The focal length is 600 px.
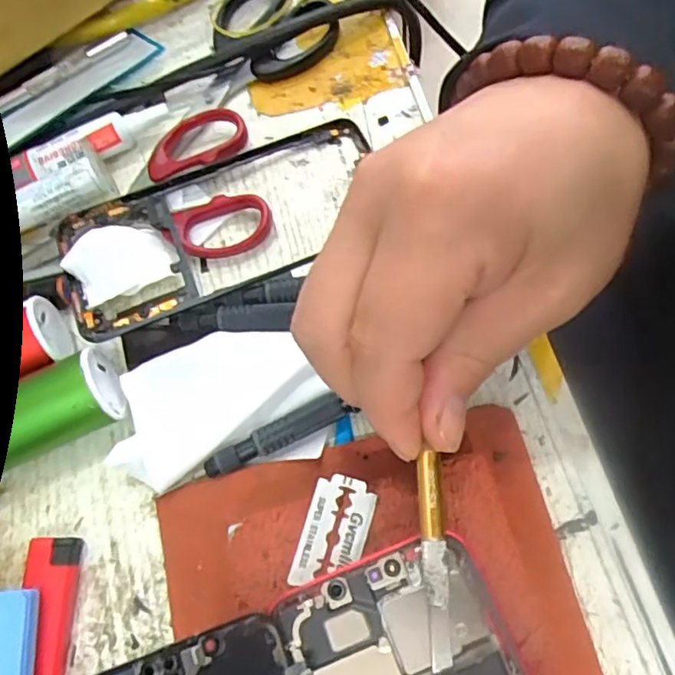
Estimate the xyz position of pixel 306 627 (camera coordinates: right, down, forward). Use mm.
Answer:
(-10, 92, 192)

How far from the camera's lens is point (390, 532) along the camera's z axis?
205 mm

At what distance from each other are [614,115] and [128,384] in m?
0.212

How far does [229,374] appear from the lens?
26.4 cm

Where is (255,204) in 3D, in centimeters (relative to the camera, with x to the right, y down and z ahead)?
(-4.0, -6.5, 29.3)

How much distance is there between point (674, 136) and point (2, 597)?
11.10 inches

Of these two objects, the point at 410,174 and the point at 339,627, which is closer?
the point at 410,174

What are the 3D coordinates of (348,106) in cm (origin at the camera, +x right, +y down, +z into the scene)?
(0.6, -12.2, 31.7)

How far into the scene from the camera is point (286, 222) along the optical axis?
0.972ft

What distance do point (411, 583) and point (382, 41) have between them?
0.911ft

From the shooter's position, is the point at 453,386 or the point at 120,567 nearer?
the point at 453,386

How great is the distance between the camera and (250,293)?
27.4 centimetres

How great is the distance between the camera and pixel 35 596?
0.757ft

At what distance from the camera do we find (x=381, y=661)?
0.611 ft

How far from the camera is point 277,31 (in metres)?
0.321

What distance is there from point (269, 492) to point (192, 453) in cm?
3.6

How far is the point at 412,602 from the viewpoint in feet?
0.628

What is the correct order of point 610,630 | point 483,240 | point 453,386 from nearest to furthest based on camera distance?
point 483,240, point 453,386, point 610,630

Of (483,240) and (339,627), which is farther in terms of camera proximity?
(339,627)

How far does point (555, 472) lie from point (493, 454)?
2.6cm

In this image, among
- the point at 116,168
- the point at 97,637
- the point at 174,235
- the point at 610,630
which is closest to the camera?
the point at 610,630

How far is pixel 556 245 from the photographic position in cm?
16.8

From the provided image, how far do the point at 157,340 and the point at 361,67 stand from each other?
183 millimetres
